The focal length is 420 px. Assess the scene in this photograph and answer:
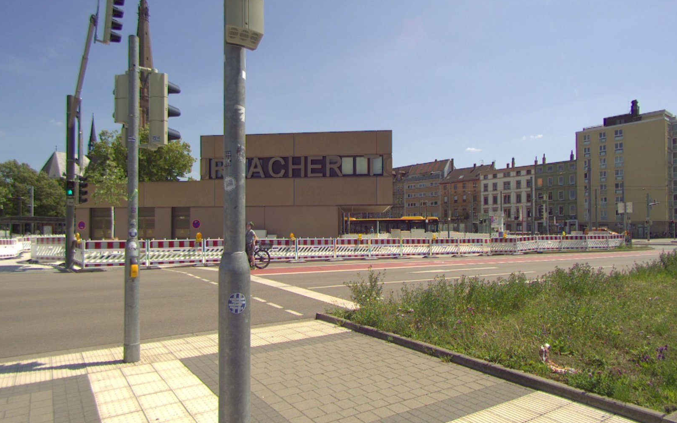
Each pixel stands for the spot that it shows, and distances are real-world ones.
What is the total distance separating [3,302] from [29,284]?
2.49 metres

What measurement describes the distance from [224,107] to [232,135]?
0.13 m

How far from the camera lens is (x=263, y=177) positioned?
1086 inches

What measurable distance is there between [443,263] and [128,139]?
14406 millimetres

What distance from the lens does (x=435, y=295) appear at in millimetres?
5872

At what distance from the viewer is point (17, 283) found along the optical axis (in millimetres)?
9466

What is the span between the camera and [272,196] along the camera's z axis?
90.2 feet

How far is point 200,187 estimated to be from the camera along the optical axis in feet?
91.1

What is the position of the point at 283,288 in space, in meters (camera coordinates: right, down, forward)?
(-1.30, 1.73, 9.66)

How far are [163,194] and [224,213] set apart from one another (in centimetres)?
2827

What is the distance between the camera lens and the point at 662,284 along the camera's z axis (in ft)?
32.2

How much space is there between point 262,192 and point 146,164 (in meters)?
54.7

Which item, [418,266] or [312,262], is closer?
[418,266]

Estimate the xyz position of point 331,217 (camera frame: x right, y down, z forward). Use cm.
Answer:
(-48, 37, 2721)

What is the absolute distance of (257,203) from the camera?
27533 mm

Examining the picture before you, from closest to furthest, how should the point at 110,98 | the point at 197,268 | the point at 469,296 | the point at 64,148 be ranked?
the point at 110,98 → the point at 469,296 → the point at 197,268 → the point at 64,148

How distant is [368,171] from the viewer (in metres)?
27.3

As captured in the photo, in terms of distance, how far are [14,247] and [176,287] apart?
2119cm

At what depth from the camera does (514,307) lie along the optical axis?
6.97 meters

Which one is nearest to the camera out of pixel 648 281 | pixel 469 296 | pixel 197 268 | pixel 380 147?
pixel 469 296

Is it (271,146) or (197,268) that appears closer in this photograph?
(197,268)

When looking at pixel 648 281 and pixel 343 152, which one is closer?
pixel 648 281

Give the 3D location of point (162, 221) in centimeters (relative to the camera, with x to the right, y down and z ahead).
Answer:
(-1202, 64, 2775)
